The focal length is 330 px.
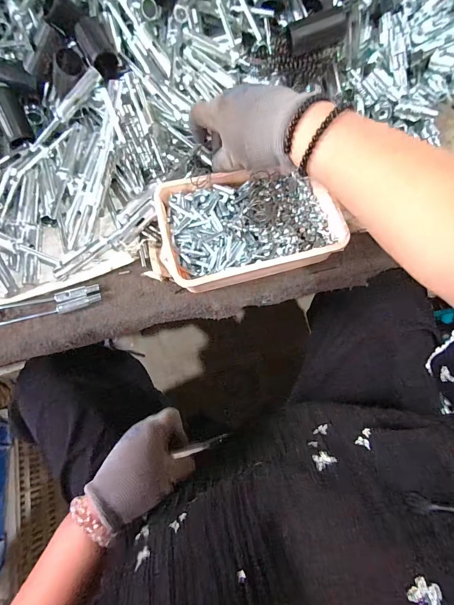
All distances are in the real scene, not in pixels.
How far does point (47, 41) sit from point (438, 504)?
61.2 cm

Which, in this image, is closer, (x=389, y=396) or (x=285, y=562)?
(x=285, y=562)

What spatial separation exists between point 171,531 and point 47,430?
0.883 feet

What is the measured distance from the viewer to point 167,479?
333 mm

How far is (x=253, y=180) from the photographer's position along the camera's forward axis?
0.41 metres

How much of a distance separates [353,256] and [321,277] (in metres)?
0.04

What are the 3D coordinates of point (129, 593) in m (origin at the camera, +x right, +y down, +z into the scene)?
(-0.074, 0.220, 0.240)

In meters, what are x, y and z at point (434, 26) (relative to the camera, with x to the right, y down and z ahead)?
(0.273, -0.364, 0.449)

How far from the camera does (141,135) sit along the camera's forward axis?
1.321 ft

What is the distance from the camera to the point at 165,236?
0.36 m

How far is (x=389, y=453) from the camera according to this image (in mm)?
248

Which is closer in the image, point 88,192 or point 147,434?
point 147,434

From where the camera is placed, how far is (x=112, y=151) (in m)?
0.40

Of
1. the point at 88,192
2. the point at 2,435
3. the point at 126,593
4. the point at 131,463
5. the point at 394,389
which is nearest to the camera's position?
the point at 126,593

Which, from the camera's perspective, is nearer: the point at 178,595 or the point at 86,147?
the point at 178,595

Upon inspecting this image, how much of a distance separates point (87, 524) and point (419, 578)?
26.0cm

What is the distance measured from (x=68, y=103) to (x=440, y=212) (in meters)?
0.44

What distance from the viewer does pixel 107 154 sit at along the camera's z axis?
397mm

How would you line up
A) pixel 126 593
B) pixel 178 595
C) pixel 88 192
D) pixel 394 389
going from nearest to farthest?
pixel 178 595, pixel 126 593, pixel 88 192, pixel 394 389

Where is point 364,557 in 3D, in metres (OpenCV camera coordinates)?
(0.087, 0.163, 0.208)

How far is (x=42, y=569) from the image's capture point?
0.29m

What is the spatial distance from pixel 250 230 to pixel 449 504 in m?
0.29

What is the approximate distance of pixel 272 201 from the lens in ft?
1.30
